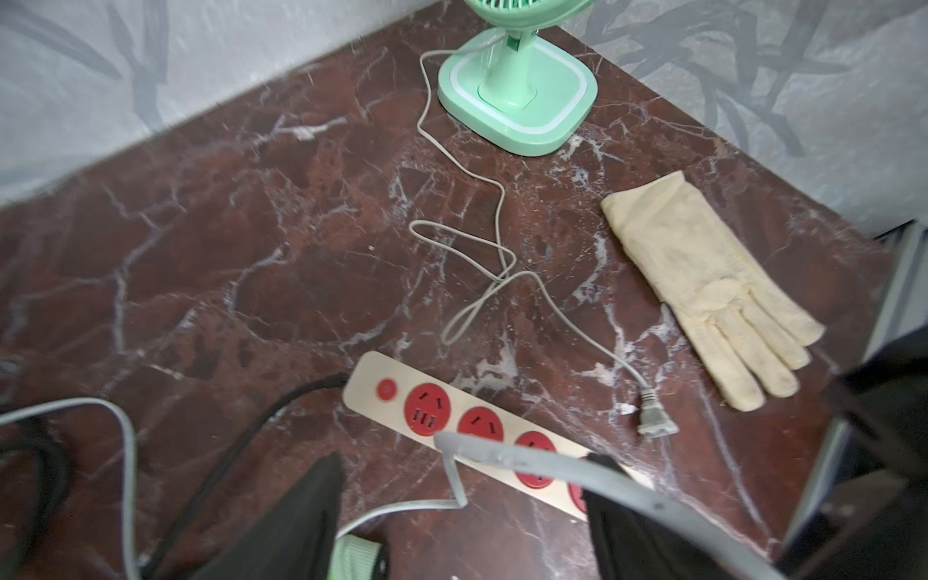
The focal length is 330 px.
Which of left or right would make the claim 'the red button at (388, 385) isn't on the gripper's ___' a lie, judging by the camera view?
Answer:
left
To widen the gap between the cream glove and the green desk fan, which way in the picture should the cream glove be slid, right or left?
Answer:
right
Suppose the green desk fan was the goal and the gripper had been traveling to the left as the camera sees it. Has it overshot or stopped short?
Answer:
overshot
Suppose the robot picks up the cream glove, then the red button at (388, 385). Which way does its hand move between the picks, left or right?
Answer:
left
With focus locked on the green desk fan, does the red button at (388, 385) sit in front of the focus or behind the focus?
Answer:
in front of the focus
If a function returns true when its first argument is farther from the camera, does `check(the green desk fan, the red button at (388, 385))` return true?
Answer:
yes
